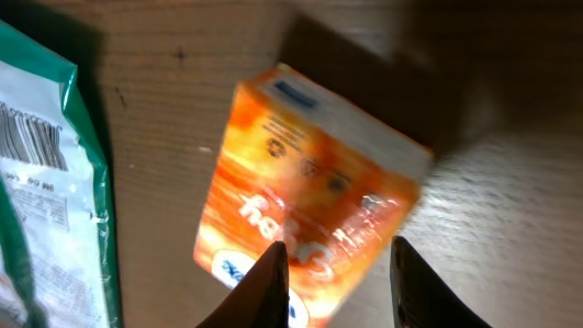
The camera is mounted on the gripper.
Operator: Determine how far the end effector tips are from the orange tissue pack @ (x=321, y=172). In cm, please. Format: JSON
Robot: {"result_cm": 2.8}
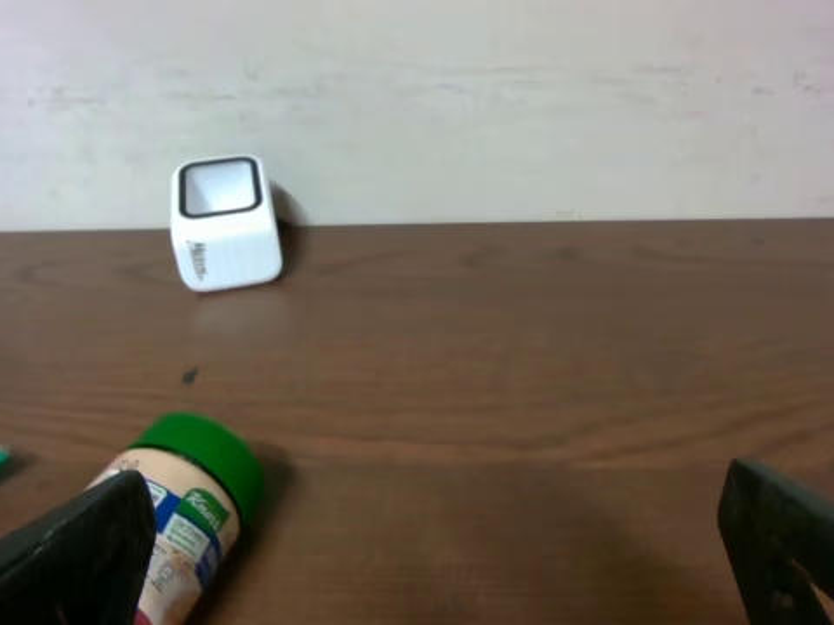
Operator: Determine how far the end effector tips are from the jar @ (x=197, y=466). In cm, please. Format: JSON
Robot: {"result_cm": 18.5}
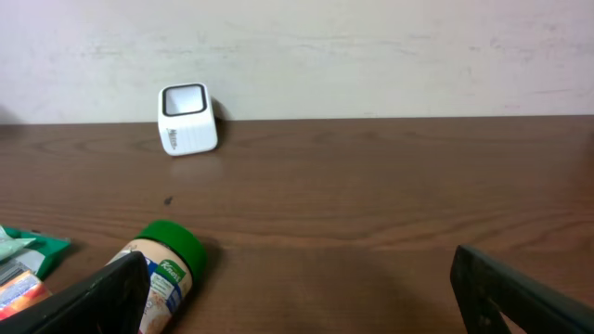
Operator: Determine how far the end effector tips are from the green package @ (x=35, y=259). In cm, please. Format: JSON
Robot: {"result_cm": 33.3}
